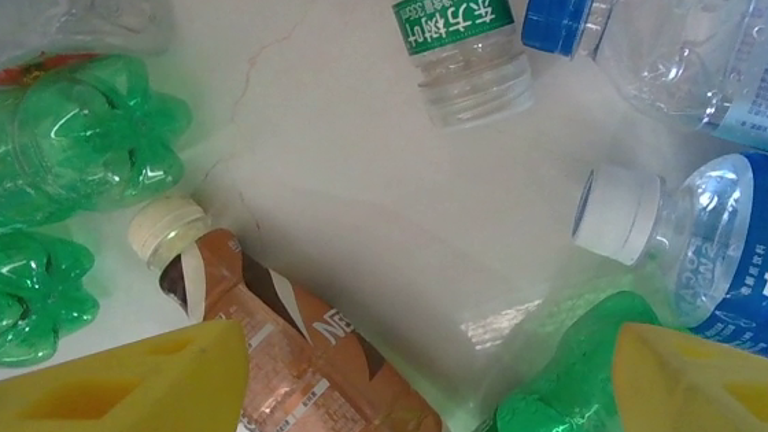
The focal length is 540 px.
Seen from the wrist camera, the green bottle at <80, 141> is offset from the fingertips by 5.2 inches left.
